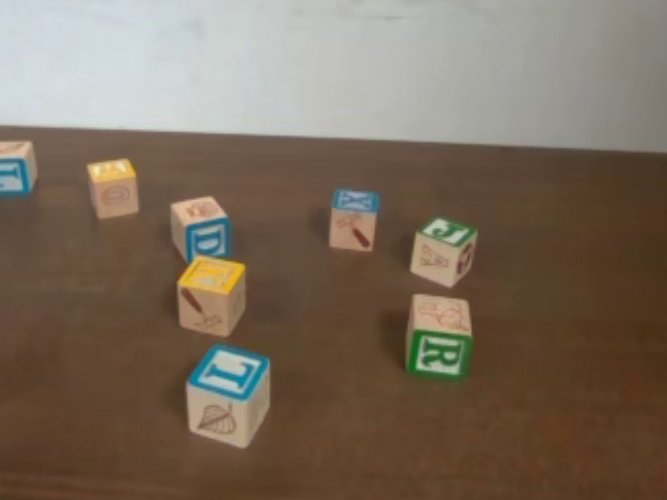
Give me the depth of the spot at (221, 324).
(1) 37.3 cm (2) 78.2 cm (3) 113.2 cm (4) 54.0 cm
1
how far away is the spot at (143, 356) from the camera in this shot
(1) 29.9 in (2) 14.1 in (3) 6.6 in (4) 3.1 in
2
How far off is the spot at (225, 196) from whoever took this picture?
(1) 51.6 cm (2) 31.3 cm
1
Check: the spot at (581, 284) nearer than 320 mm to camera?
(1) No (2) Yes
1
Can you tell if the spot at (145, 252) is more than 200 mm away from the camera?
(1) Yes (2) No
1
